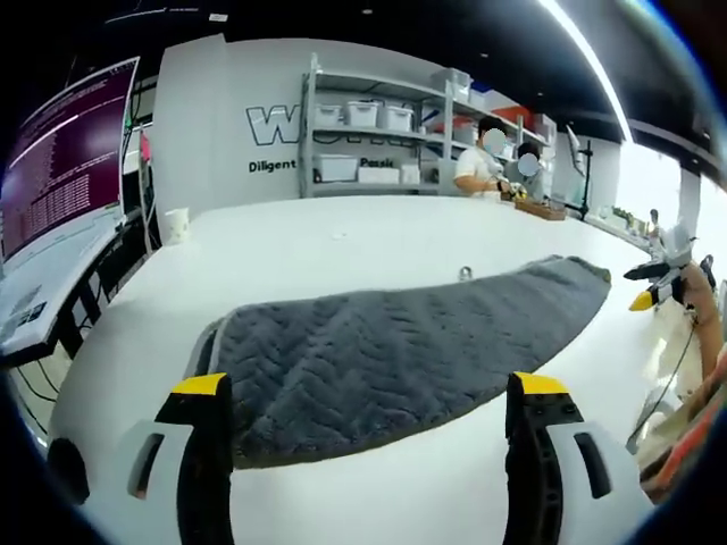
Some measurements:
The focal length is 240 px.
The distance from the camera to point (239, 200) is 2.270 m.
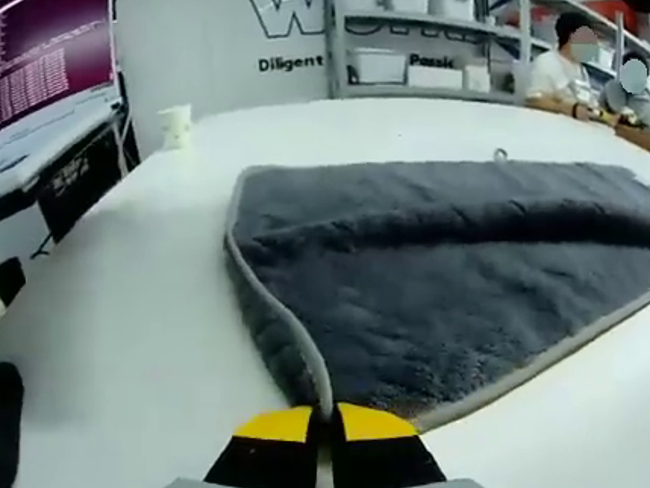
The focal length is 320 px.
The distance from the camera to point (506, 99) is 2.158 m.
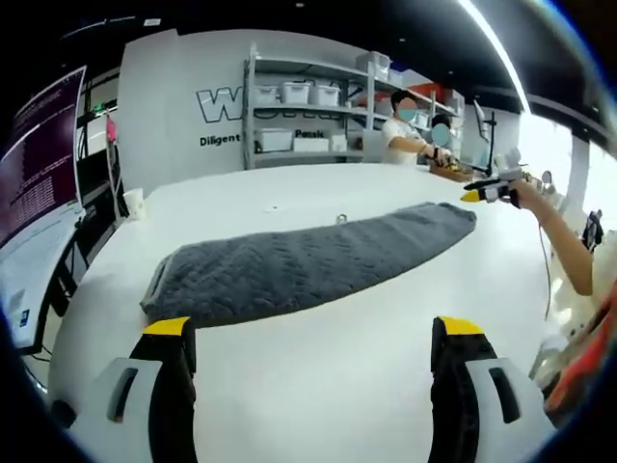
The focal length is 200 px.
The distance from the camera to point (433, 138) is 1.639 m.
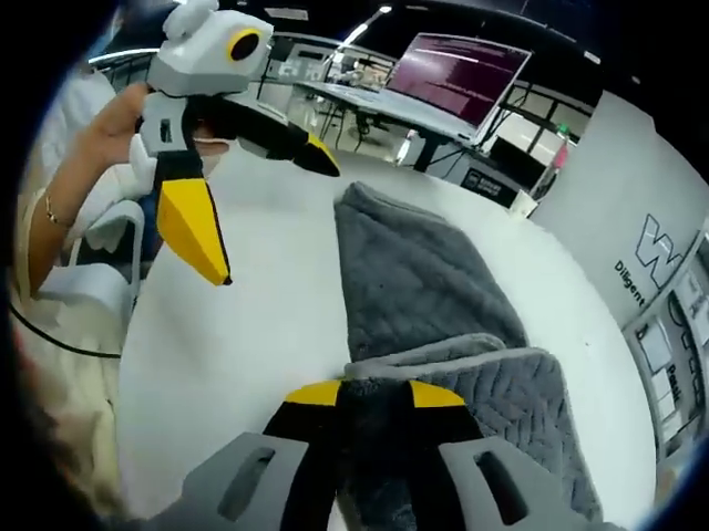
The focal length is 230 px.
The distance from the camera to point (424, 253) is 0.217 m.
